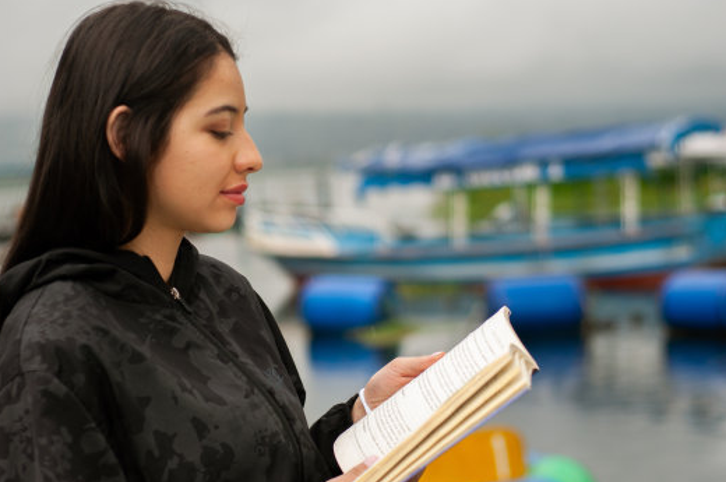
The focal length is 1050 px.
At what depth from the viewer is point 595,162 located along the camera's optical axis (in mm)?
19581

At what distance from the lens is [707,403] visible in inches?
405

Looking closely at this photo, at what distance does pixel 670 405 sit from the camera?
10171mm

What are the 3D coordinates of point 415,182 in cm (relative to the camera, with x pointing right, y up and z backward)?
(106, 118, -2125)

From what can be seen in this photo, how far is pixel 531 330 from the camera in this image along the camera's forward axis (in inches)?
605

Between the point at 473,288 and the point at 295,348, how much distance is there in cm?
659

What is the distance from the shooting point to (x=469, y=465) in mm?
5598

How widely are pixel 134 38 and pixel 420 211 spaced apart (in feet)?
81.9

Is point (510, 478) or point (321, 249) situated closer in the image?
point (510, 478)

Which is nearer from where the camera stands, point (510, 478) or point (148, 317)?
point (148, 317)

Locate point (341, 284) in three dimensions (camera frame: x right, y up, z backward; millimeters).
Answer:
(-344, -688, -16730)

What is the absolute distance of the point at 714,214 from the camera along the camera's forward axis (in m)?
20.0

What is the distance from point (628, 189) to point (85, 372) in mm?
20283

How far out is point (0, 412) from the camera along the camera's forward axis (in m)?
1.24

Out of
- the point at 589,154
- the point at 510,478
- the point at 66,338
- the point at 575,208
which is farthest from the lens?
the point at 575,208

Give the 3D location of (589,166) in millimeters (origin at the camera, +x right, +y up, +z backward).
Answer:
(4223, 1377, -19643)

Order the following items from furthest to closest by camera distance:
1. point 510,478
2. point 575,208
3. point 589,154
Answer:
point 575,208, point 589,154, point 510,478

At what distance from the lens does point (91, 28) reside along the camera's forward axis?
1419 millimetres

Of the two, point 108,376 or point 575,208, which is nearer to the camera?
point 108,376

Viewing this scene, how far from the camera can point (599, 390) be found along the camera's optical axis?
36.8 feet

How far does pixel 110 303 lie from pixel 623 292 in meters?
19.6

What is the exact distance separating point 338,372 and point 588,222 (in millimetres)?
11615

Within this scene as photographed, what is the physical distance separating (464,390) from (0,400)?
0.56 m
